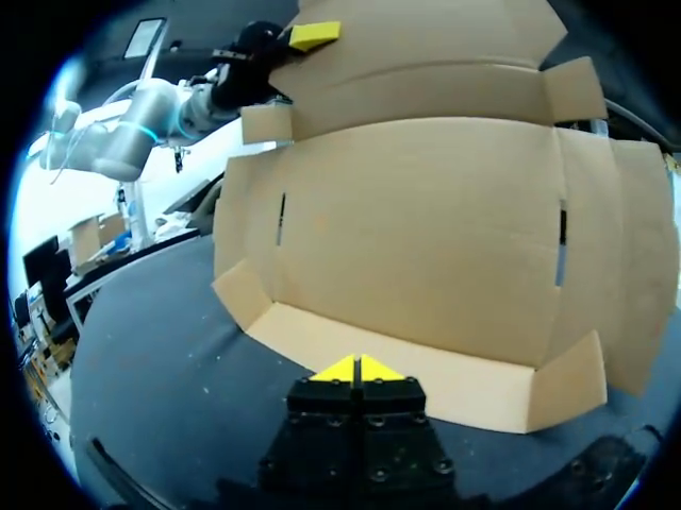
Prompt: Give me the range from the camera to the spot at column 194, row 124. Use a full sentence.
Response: Looking through the camera, the spot at column 194, row 124 is about 21.8 centimeters away.

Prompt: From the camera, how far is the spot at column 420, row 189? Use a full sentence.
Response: Seen from the camera, the spot at column 420, row 189 lies at a depth of 11.2 centimeters.

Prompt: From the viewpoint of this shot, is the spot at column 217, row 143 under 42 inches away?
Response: No

